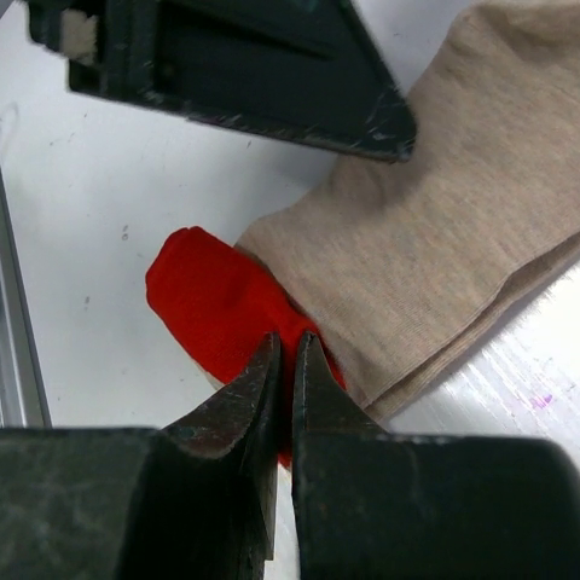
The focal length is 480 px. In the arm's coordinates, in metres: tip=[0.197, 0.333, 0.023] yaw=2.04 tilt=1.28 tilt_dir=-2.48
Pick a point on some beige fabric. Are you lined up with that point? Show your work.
Beige fabric: at (547, 103)
Going straight down, the gripper lands at: (322, 356)
Offset right in the image ≈ 0.082 m
Offset up in the image ≈ 0.066 m
Image right, in the arm's axes = (cos(yaw), sin(yaw)) = (cos(2.04), sin(2.04)) = (-0.452, 0.892)
Image up, in the arm's axes = (-sin(yaw), cos(yaw)) = (-0.892, -0.452)
Move = offset right * image right + offset up * image up = 0.082 * (-0.452, 0.892) + 0.066 * (-0.892, -0.452) = (-0.096, 0.043) m
New position = tip + move = (0.197, 0.333) + (-0.096, 0.043) = (0.101, 0.376) m
Distance to move = sqrt((-0.096)^2 + 0.043^2) = 0.105 m
Lined up (within 0.02 m)? 0.105 >= 0.02, so no
